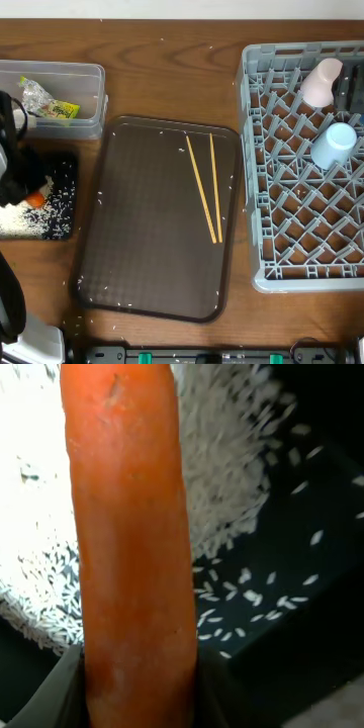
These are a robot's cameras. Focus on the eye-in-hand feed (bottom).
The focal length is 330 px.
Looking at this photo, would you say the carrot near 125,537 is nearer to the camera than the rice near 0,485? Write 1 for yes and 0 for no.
1
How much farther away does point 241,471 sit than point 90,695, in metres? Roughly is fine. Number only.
0.07
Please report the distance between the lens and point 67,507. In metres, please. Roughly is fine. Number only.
0.14
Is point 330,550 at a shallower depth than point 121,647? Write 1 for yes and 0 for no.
0
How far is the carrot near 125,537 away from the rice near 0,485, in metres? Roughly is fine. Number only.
0.10
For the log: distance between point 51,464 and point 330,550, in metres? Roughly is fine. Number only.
0.13
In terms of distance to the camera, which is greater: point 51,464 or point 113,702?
point 51,464
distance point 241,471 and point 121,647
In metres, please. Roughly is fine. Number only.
0.10
